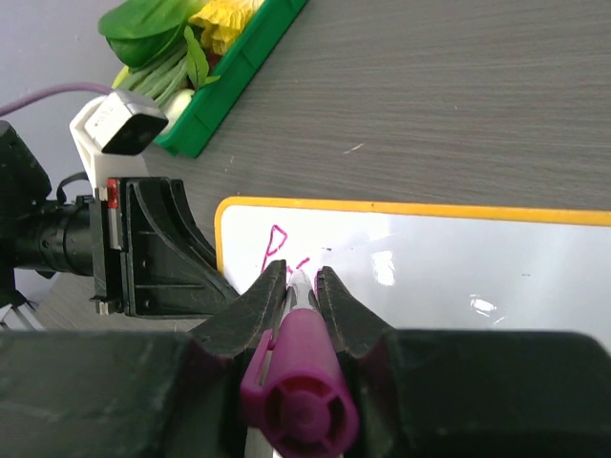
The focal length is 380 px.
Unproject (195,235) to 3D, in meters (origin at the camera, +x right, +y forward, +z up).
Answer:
(-0.087, 0.290, -0.005)

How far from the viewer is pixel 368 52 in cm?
48.0

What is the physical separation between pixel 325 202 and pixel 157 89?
1.391 feet

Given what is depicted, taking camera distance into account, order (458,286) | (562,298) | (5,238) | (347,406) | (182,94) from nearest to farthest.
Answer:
(347,406), (562,298), (458,286), (5,238), (182,94)

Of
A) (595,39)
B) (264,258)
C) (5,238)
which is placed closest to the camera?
(264,258)

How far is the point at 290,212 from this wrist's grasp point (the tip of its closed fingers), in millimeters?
88

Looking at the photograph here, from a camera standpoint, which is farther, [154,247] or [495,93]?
[495,93]

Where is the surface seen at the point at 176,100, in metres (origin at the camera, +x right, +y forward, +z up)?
(-0.190, 0.541, 0.186)

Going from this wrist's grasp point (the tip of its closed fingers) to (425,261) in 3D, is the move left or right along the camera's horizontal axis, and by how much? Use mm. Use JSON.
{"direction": "right", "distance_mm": 62}

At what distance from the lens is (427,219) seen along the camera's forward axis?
0.184 metres

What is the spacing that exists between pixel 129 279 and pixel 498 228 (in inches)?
9.21

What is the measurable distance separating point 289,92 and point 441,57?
0.672ft

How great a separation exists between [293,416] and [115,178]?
0.248 meters

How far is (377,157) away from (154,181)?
0.228 metres

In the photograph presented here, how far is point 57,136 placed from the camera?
1.992ft

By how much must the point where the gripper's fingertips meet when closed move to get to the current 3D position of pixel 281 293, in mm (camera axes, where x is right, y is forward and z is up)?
(-5, -32, -2)

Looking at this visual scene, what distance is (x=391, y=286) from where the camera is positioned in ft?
0.656

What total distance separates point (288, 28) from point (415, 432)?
2.185 feet

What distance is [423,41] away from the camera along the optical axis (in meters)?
0.441

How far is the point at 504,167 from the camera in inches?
12.76

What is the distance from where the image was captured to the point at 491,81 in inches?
14.58

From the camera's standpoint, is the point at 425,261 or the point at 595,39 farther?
the point at 595,39

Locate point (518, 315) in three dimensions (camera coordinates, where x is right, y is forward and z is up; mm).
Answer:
(95, 166, -39)

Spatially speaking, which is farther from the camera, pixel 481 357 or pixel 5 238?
pixel 5 238

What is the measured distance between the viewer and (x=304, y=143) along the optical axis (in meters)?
0.461

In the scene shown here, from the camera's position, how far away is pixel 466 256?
175 millimetres

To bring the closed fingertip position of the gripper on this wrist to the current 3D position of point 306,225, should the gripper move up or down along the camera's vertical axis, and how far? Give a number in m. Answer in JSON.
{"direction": "up", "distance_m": 0.020}
